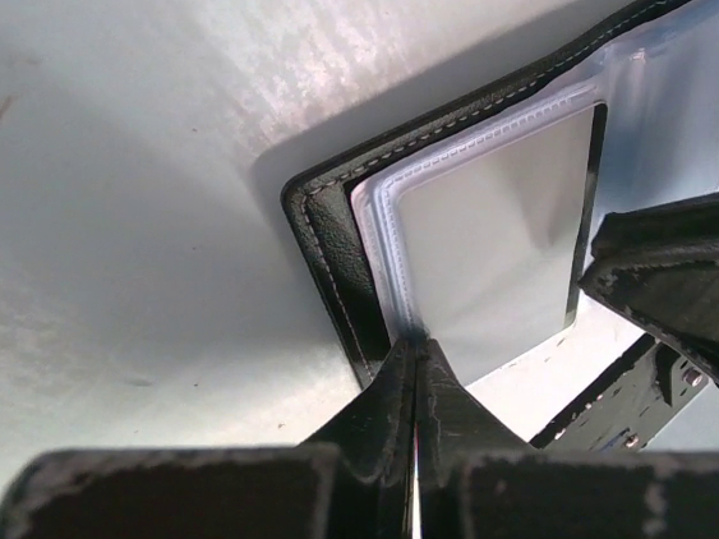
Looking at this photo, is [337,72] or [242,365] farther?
[242,365]

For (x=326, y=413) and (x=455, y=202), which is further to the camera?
(x=326, y=413)

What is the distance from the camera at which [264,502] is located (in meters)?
0.03

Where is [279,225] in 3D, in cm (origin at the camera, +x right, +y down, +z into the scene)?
(-1.6, -0.9, 11.4)

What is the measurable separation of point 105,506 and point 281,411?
0.379 ft

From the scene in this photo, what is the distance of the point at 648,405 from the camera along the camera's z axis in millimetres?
296

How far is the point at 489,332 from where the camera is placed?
0.16m

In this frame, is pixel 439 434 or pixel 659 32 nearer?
pixel 439 434

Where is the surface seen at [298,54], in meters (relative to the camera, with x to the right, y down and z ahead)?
(-0.010, -0.037, 0.096)

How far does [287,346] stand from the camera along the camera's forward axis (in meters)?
0.13

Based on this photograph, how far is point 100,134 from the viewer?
8.9 cm

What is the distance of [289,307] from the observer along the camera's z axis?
0.13 meters

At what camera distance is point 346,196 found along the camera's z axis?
0.11 meters

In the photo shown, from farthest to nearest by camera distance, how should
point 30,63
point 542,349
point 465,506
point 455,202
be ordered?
1. point 542,349
2. point 455,202
3. point 30,63
4. point 465,506

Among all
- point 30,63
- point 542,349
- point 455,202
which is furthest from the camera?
point 542,349

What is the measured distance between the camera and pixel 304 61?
3.84 inches

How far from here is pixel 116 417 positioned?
0.12m

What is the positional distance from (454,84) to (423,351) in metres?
0.06

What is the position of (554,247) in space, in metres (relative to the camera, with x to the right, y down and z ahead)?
(0.056, -0.006, 0.151)

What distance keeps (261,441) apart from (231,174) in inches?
3.05

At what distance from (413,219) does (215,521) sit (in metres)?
0.09

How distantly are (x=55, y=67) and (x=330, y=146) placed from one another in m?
0.05
